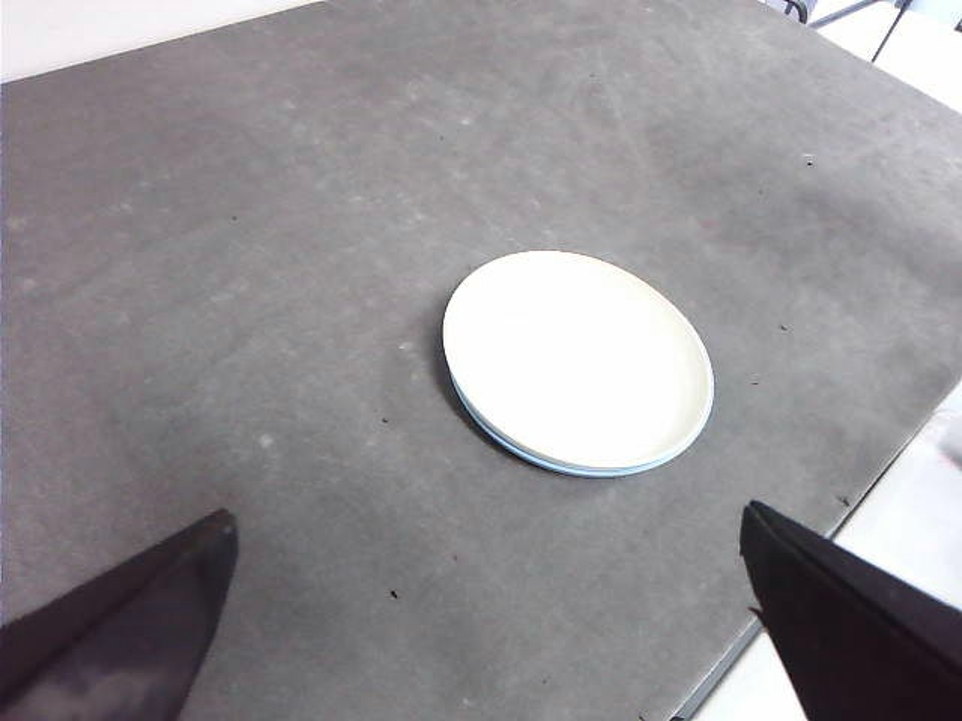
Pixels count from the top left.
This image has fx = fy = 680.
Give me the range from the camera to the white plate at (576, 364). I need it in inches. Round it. 21 in.
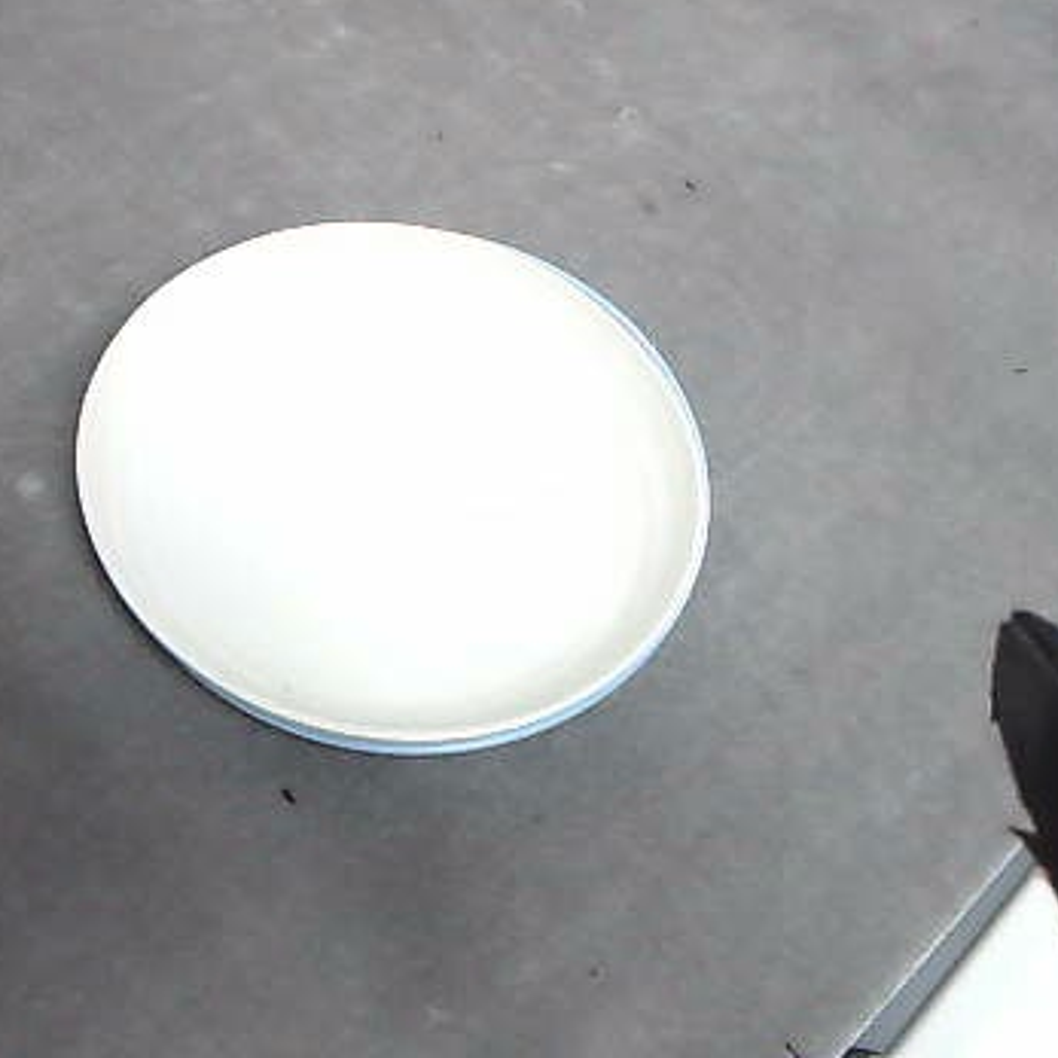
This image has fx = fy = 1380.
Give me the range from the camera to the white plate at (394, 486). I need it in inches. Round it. 19 in.
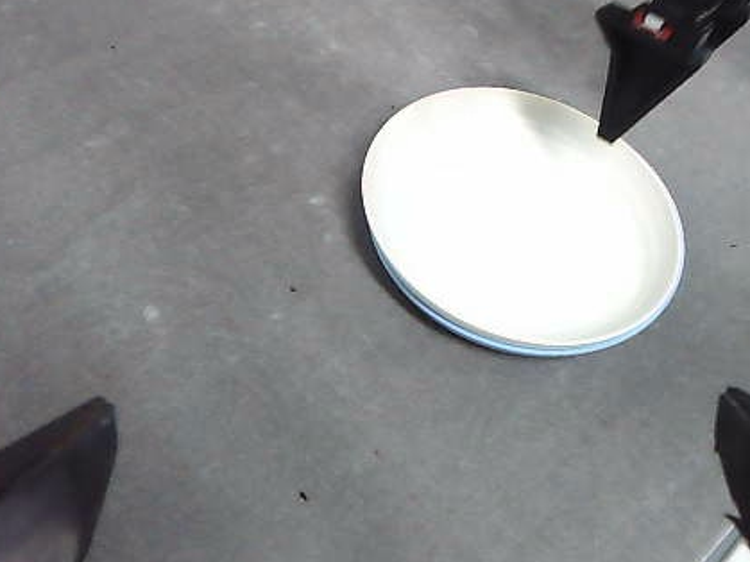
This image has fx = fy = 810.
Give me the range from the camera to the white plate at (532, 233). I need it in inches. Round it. 20 in.
